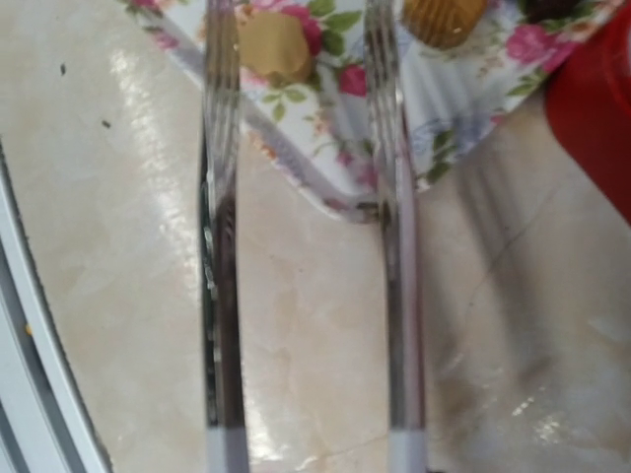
The depth of the point at <450, 53> is 17 centimeters.
The distance between the camera and the point at <328, 40> comes out to 18 centimeters.
Relative to the camera, the point at <291, 300> sits at a depth of 18 centimeters.
The real-world distance between the point at <195, 383> and the point at <27, 412> is approximately 8 centimeters.
The depth of the point at <563, 245> is 17 centimeters.
